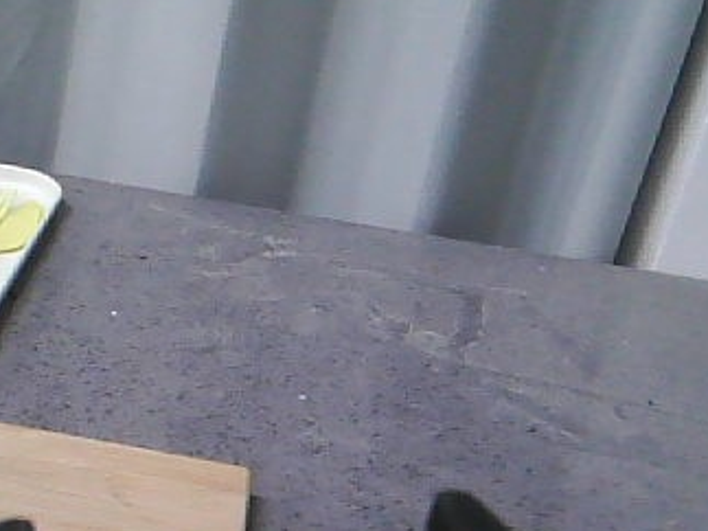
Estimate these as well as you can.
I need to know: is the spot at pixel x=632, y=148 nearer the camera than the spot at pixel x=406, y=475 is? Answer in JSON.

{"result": false}

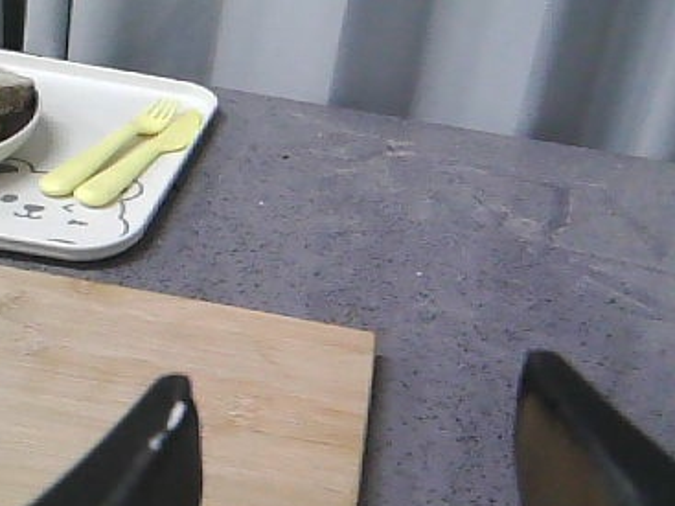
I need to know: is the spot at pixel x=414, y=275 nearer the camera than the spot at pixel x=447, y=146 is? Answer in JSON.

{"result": true}

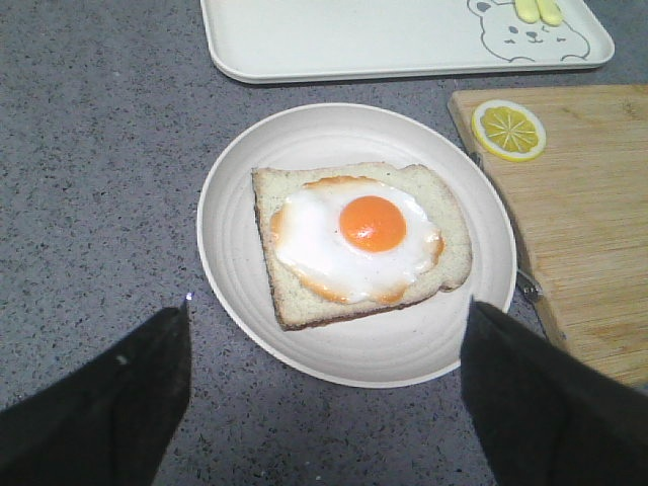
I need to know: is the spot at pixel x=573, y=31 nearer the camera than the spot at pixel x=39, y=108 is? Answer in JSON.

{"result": false}

